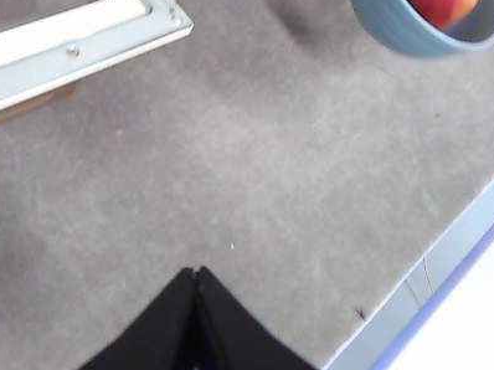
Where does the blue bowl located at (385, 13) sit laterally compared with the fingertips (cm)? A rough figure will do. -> right 12
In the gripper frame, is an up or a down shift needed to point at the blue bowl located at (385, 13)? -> up
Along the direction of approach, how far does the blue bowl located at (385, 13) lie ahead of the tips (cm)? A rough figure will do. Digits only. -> 28
